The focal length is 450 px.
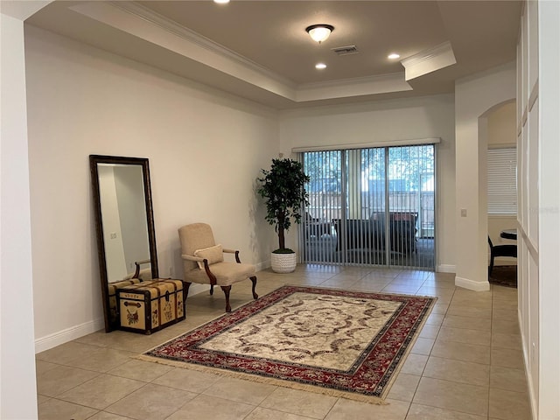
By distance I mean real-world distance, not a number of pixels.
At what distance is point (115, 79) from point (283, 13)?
1952mm

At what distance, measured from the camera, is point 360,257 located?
8125 mm

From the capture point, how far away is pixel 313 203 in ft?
27.8

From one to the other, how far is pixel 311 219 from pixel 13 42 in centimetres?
659

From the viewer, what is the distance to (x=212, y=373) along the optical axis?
3520mm

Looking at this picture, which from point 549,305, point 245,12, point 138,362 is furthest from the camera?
point 245,12

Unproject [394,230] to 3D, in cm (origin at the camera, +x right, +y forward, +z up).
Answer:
(201, 783, -36)

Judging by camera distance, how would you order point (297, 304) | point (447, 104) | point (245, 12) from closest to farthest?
point (245, 12) → point (297, 304) → point (447, 104)

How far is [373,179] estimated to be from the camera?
7.96 metres

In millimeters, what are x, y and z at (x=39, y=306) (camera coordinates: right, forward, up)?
(-2184, 4051, -879)

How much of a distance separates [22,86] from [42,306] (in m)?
2.45

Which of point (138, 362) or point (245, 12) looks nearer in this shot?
point (138, 362)

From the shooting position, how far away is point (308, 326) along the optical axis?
459 centimetres

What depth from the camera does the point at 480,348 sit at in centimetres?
391

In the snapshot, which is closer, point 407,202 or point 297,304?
point 297,304

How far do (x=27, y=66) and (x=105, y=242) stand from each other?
1.79m

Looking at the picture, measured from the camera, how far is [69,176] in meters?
4.34

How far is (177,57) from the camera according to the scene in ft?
16.5

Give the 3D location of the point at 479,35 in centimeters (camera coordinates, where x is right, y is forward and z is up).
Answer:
(195, 434, 170)

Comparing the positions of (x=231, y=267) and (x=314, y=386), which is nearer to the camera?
(x=314, y=386)

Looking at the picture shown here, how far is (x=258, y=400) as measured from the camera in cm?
306

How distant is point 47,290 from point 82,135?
154 cm

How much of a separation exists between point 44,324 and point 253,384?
83.4 inches
